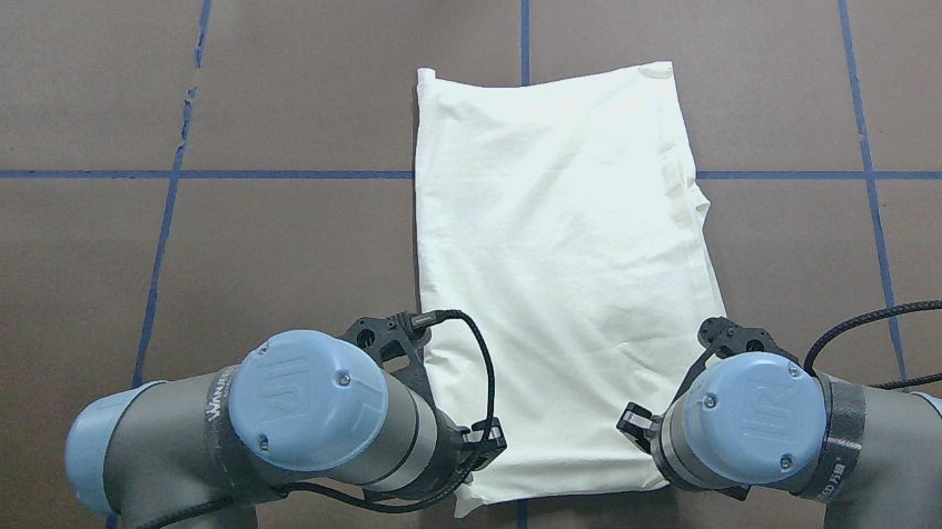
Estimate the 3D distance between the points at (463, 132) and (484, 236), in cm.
12.8
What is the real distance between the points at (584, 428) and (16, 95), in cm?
78.0
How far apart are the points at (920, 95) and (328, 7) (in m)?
0.74
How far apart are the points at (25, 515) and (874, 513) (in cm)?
77.1
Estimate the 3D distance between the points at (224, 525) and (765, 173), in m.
0.68
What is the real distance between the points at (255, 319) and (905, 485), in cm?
64.6
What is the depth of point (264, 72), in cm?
94.2
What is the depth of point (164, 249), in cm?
85.8
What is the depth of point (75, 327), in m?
0.83
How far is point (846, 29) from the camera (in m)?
0.98
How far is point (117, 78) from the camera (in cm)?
93.6
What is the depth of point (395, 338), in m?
0.60
